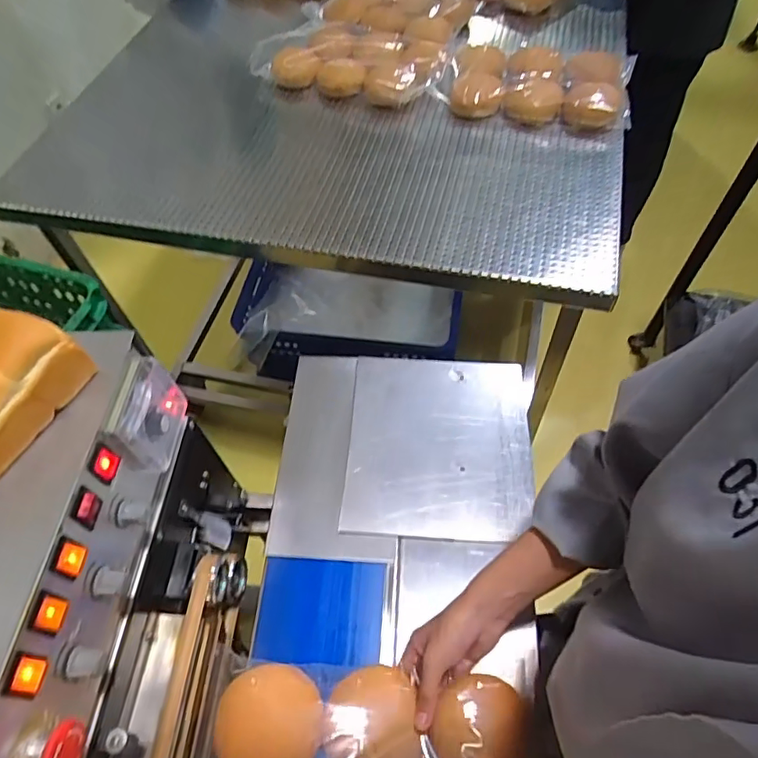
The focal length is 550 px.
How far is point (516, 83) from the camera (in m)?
0.913
